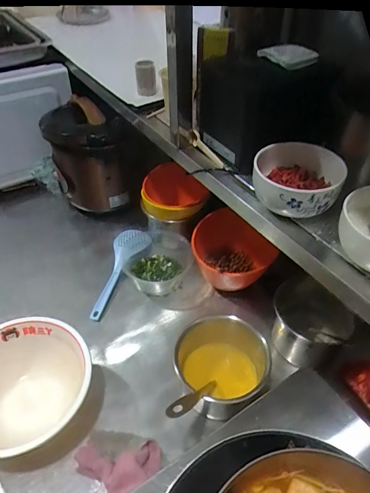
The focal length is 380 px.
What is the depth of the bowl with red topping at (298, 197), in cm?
47.8
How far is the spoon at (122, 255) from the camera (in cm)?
77.5
